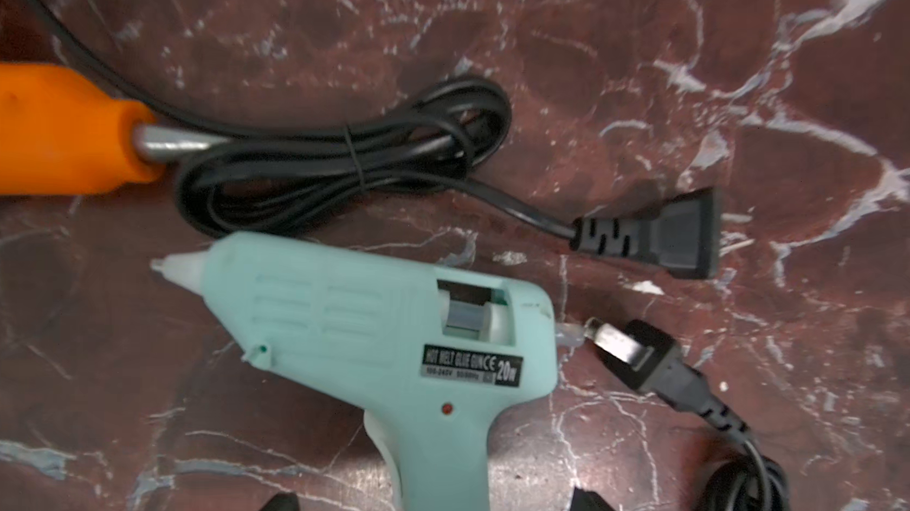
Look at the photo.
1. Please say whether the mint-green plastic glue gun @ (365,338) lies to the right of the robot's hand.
No.
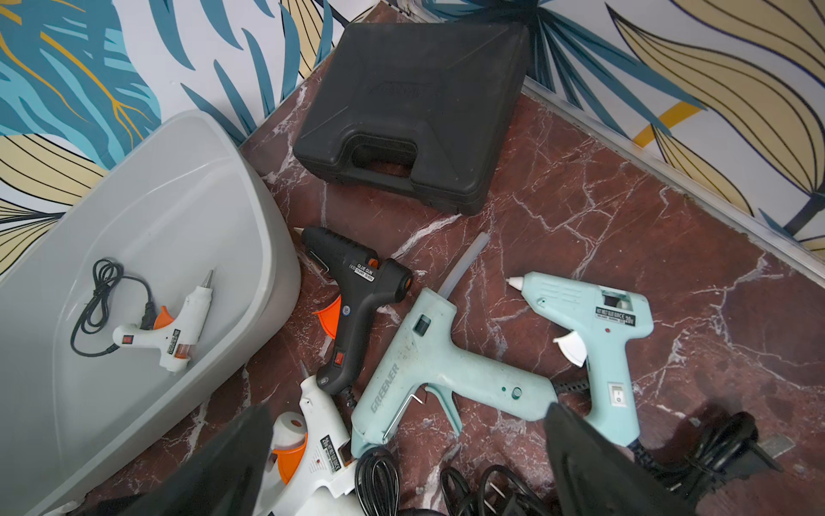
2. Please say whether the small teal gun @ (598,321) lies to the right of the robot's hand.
Yes.
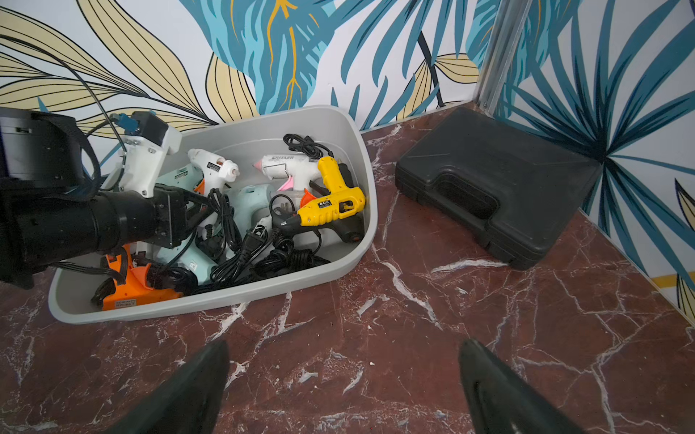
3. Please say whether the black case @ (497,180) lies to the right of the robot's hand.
Yes.
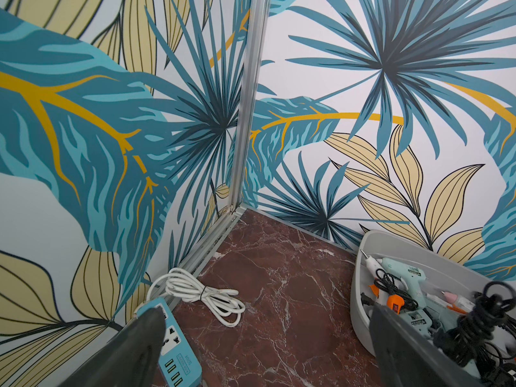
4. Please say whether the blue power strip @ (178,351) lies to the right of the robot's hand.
No.
